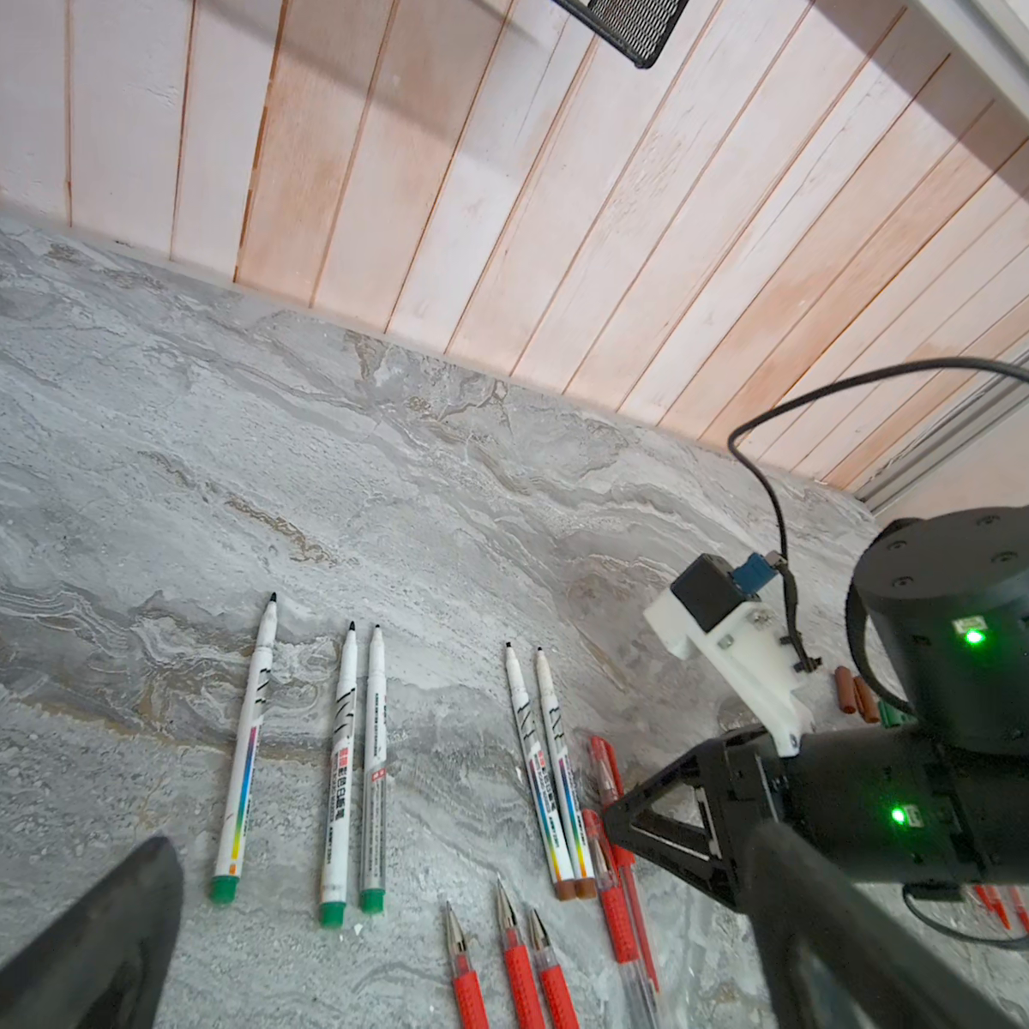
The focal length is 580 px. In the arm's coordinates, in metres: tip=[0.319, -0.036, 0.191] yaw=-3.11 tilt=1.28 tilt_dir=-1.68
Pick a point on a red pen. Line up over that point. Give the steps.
Red pen: pixel (466, 983)
Where the gripper would land: (264, 1006)
Error right in the image ≈ 0.079 m
Error up in the image ≈ 0.010 m
Image right, in the arm's axes = (cos(yaw), sin(yaw)) = (cos(-3.11), sin(-3.11)) = (-1.000, -0.032)
Image up, in the arm's axes = (-sin(yaw), cos(yaw)) = (0.032, -1.000)
Move = error right × image right + error up × image up = 0.079 × (-1.000, -0.032) + 0.010 × (0.032, -1.000) = (-0.079, -0.013) m
New position = tip + move = (0.319, -0.036) + (-0.079, -0.013) = (0.240, -0.049) m
Length of the move = √((-0.079)² + (-0.013)²) = 0.080 m
Lined up to begin with (within 0.02 m)? 0.080 ≥ 0.02, so no
